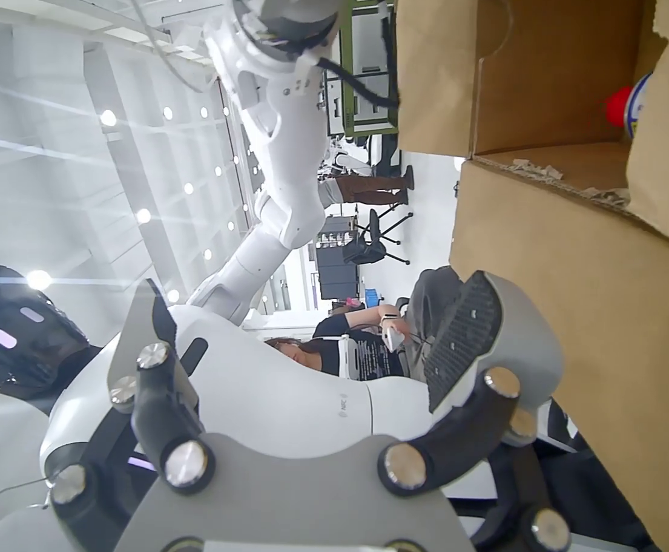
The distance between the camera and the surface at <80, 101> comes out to 3.58m.
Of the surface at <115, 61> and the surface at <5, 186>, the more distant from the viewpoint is the surface at <115, 61>.
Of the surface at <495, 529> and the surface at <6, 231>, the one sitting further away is the surface at <6, 231>.
